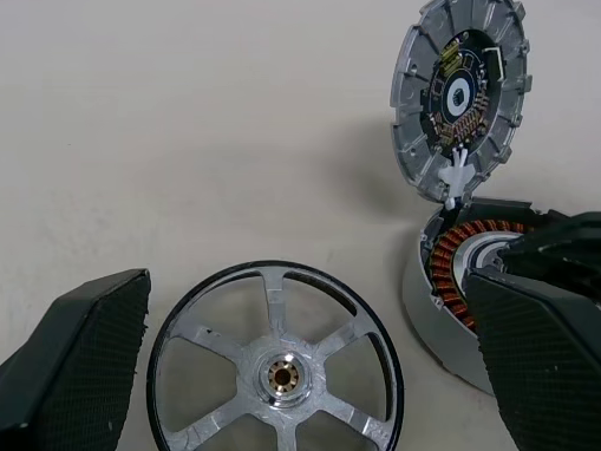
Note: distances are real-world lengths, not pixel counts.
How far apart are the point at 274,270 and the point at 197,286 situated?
27 millimetres

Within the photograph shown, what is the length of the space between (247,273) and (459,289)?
8.3cm

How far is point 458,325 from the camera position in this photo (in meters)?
0.167

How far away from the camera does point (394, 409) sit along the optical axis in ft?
0.459

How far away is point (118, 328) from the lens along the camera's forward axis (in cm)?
8.0

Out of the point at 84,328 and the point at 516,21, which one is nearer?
the point at 84,328

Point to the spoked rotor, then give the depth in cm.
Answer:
(275,398), 13.4 cm

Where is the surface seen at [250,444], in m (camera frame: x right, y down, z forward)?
(-0.017, 0.073, 0.149)

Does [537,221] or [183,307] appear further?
[537,221]

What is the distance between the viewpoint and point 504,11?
20.0 cm

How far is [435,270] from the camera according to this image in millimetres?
186

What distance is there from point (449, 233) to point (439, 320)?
0.048 m

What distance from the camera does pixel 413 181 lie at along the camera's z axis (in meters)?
0.192

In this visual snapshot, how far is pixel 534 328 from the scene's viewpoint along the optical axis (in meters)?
0.079

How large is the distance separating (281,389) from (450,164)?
125mm

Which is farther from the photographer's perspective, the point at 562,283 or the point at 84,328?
the point at 562,283

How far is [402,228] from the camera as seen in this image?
234mm

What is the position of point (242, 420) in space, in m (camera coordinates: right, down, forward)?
(-0.020, 0.068, 0.154)
